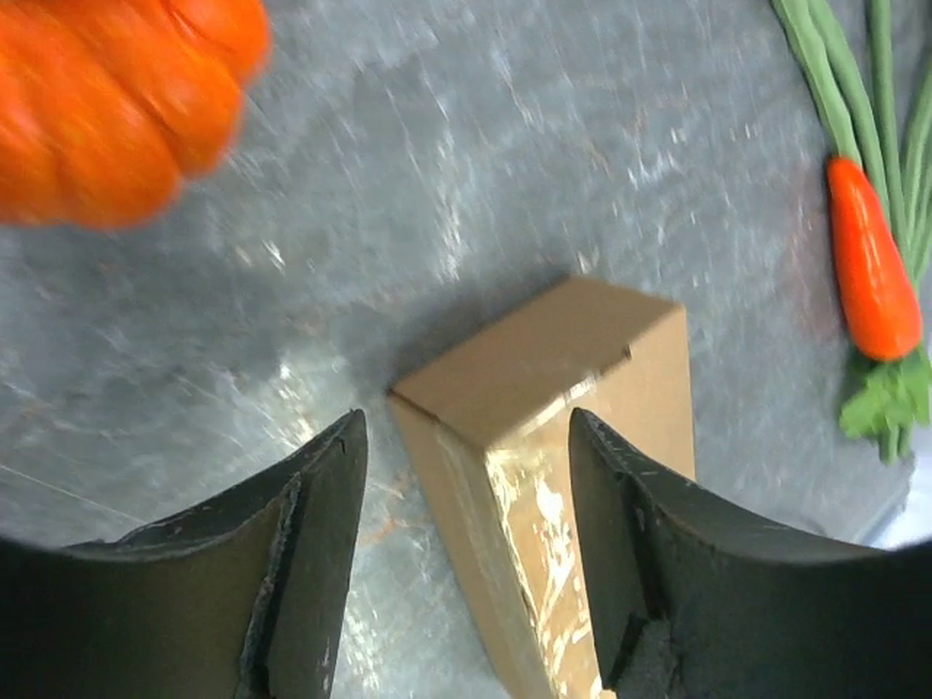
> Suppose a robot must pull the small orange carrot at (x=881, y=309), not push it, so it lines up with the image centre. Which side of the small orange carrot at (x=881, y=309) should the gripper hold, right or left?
left
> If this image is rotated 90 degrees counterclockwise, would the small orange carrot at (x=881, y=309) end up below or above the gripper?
above
